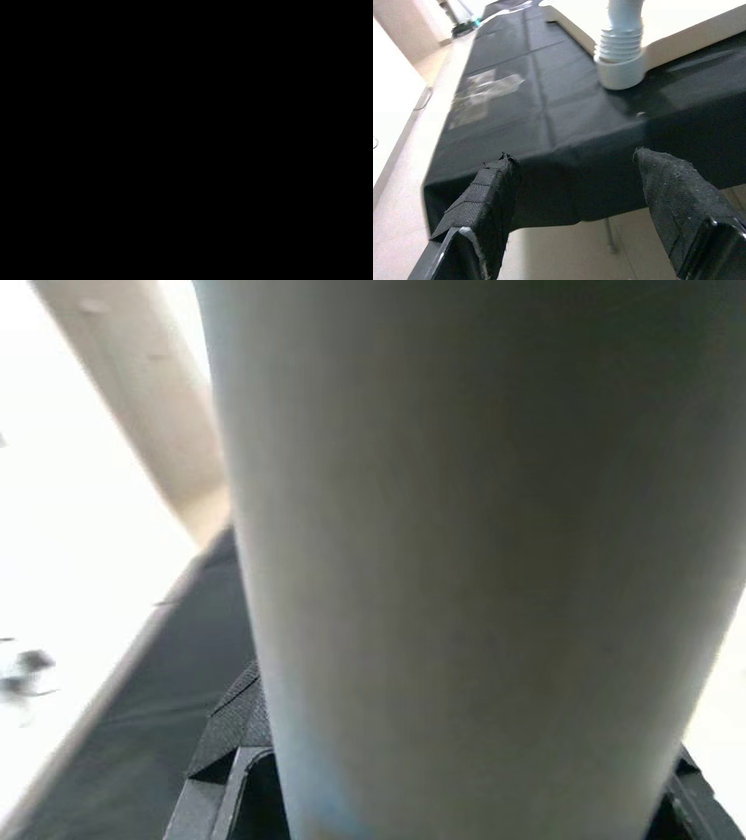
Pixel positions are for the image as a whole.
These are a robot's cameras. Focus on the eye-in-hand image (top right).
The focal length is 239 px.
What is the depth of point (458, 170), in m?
0.265
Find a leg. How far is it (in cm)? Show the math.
Position in the image: (621, 49)
Edge pixels: (596, 45), (641, 44)
Apparent span = sqrt((641 - 596)^2 + (45 - 44)^2) = 45 px
Actual span ≈ 5.0 cm
Distance = focal length * actual span / apparent span = 239 * 5.0 / 45 = 26.6 cm
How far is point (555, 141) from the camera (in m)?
0.259
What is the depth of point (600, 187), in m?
0.271
